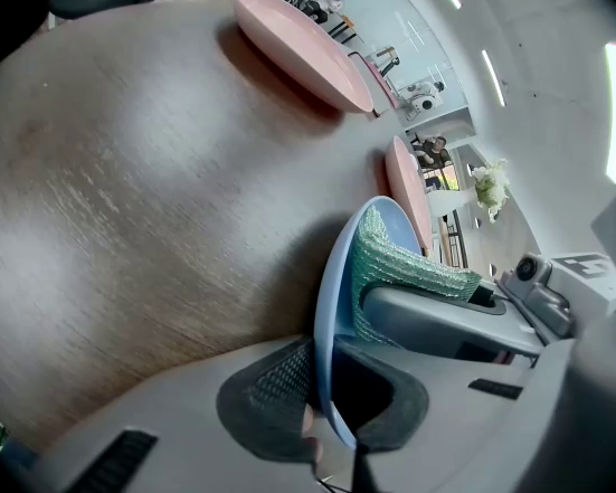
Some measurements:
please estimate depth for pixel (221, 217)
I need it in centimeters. 8.2 centimeters or so.
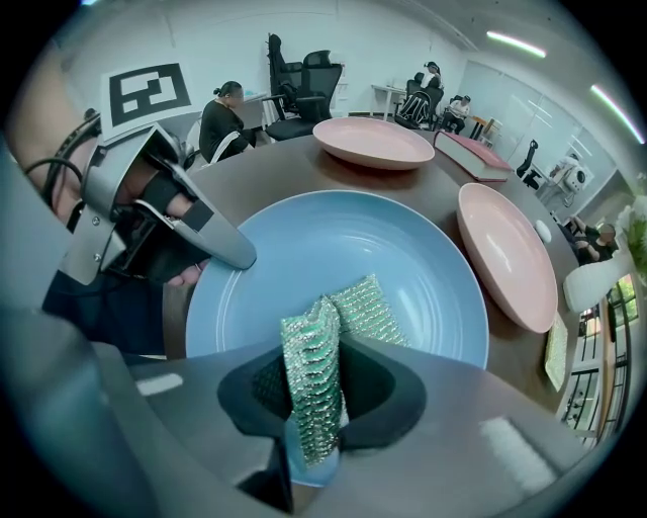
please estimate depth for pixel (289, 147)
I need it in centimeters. 28.5 centimeters or so.
